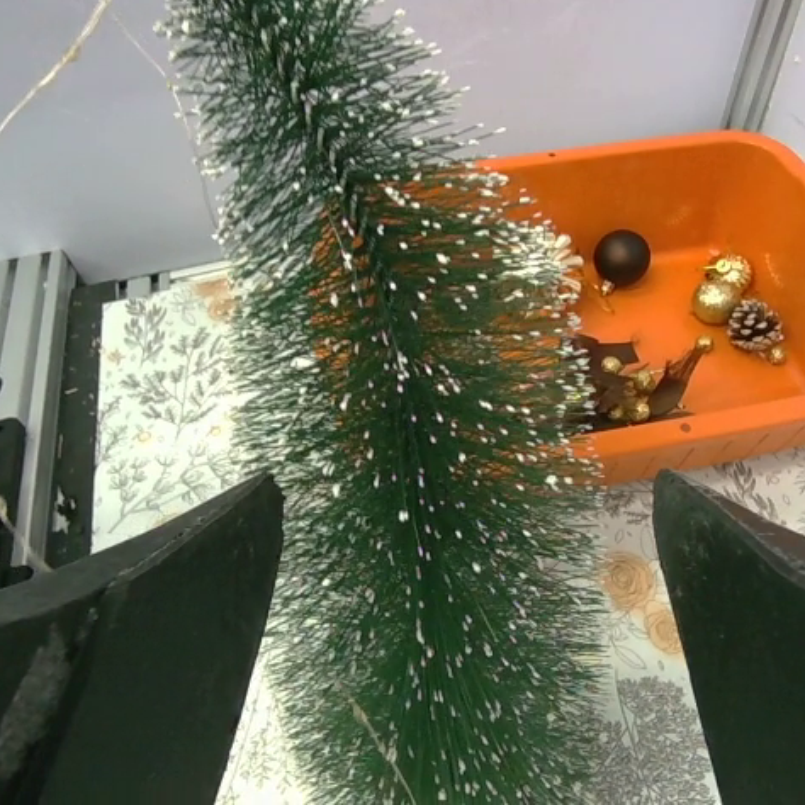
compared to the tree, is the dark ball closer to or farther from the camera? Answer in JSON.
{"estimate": "farther"}
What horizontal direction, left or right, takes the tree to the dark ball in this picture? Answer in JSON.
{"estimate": "right"}
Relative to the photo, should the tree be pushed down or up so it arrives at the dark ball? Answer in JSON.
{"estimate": "up"}
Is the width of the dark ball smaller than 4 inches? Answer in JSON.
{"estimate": true}
